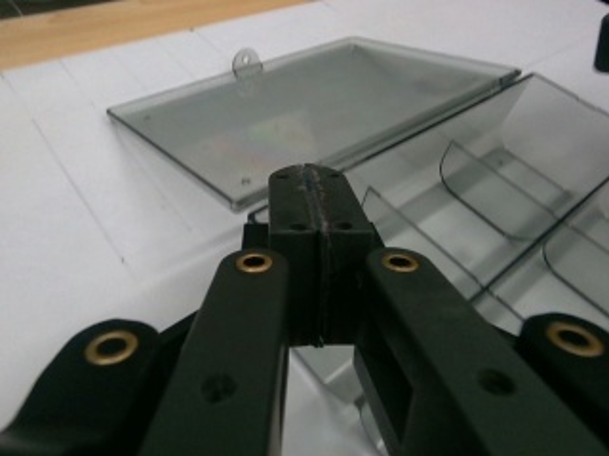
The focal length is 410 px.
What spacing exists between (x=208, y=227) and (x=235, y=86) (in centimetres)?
10.9

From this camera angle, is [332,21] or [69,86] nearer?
[69,86]

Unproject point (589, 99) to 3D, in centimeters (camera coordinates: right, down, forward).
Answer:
(20.5, -9.3, 30.7)

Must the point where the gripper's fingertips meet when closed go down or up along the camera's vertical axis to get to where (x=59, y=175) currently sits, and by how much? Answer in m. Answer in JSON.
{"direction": "up", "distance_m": 0.019}

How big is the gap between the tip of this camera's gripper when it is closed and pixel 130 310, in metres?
0.08

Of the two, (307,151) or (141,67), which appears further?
(141,67)

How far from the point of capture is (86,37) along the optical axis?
0.951 feet

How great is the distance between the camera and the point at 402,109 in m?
0.26

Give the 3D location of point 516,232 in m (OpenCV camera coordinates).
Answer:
(0.103, 0.002, 0.207)

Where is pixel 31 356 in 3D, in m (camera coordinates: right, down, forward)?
(-0.092, 0.043, 0.133)

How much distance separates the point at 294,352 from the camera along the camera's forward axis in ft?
0.49

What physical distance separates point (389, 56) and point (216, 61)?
0.410ft

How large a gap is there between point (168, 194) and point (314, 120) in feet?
0.32

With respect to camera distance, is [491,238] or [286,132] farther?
[286,132]

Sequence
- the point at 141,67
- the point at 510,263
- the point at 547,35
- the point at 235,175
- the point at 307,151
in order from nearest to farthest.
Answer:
1. the point at 510,263
2. the point at 235,175
3. the point at 307,151
4. the point at 141,67
5. the point at 547,35

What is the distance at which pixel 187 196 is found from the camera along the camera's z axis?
188 millimetres

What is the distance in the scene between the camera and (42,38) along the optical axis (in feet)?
0.92

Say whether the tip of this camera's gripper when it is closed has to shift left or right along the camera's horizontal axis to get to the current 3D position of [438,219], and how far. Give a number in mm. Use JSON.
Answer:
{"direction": "right", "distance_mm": 66}

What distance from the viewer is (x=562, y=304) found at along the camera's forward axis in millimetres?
184

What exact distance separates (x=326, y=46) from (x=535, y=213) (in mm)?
178

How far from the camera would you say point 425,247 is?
191 mm

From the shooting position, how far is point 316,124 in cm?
23.6

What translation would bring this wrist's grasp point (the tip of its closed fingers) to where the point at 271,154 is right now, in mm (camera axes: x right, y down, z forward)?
(-16, -33, 106)

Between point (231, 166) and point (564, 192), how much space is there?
0.18m

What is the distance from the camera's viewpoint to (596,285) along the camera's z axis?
193mm

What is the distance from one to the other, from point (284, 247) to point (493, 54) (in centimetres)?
33.7

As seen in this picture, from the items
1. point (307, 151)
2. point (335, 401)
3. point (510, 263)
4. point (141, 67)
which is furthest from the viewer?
point (141, 67)
